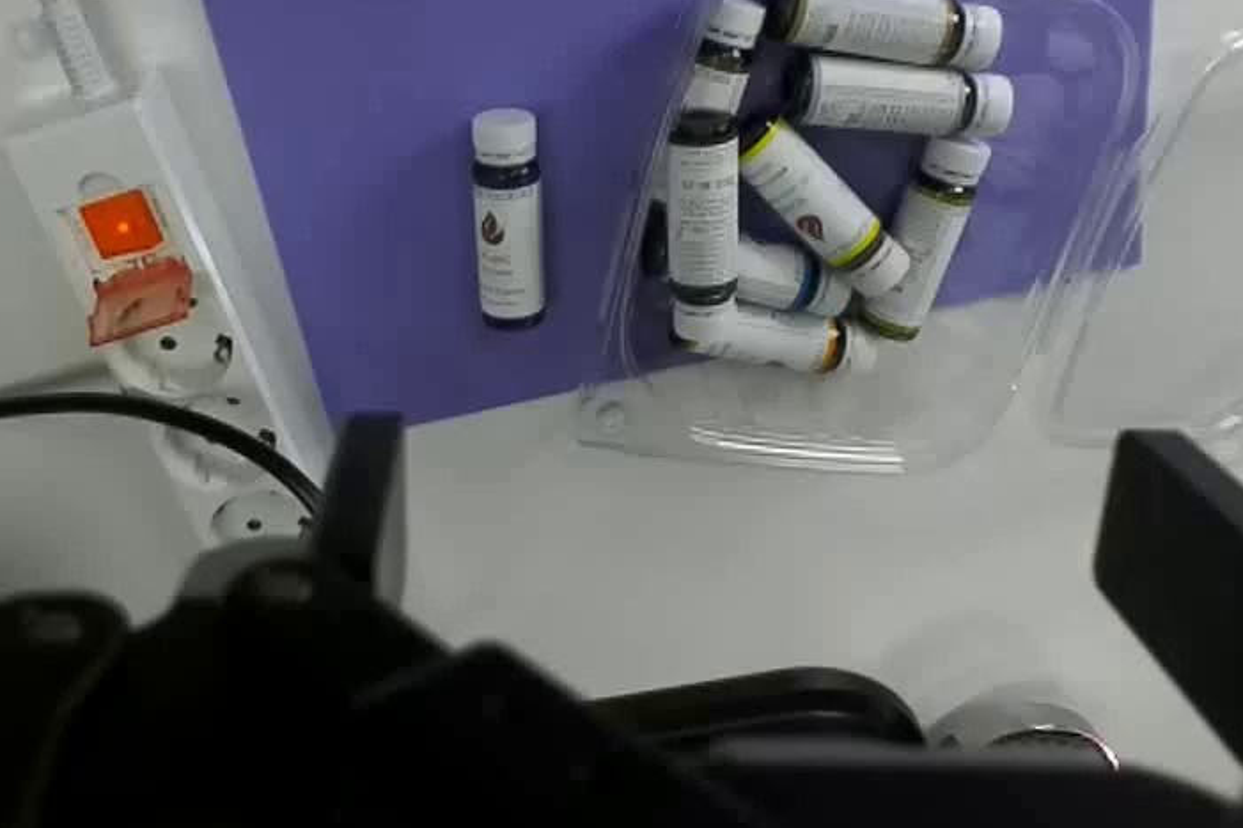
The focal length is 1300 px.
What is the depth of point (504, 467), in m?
0.528
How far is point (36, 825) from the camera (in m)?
0.086
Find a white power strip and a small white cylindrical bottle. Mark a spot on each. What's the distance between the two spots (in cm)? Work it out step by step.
White power strip: pixel (206, 362), depth ≈ 46.2 cm
Small white cylindrical bottle: pixel (940, 194), depth ≈ 46.8 cm
Offset in the image plane ≈ 26.9 cm
Depth offset = 46.8 - 46.2 = 0.6 cm
Distance = sqrt(offset in the image plane^2 + depth offset^2) = sqrt(26.9^2 + 0.6^2) = 26.9 cm
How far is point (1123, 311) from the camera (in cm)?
52.7
